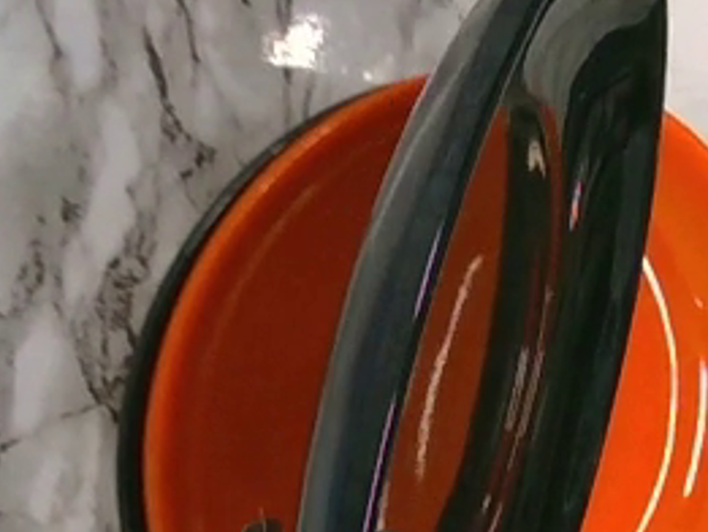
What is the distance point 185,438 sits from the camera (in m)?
0.19

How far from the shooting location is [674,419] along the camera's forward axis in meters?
0.24

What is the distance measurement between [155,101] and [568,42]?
0.09 metres

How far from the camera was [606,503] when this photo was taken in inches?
9.27

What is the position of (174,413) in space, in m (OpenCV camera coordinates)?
(-0.031, 0.026, 0.186)

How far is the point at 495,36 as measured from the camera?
0.13m

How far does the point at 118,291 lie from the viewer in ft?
0.70

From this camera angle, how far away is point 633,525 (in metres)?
0.24

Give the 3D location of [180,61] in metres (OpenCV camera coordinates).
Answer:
(-0.034, -0.039, 0.217)

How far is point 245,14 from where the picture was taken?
222 millimetres

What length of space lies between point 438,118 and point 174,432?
0.284ft

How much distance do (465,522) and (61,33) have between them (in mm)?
118

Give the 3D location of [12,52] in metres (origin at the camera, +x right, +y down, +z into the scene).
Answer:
(-0.063, -0.039, 0.205)

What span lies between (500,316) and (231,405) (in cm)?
5.2

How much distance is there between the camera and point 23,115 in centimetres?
20.5

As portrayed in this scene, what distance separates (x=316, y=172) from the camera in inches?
7.68

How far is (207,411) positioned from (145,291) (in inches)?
1.41
